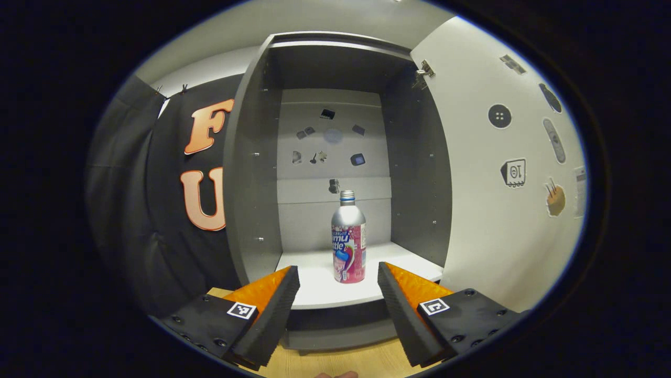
farther one between the surface at 374,276 and the surface at 409,259: The surface at 409,259
the surface at 379,82 ↔ the surface at 409,259 distance: 0.619m
direct distance the surface at 278,144–the surface at 367,223: 0.397m
more distant: the surface at 379,82 or the surface at 338,65: The surface at 379,82
viewer distance to the surface at 278,144: 0.481m
point-to-point distance the surface at 444,112–the surface at 338,65: 0.327m
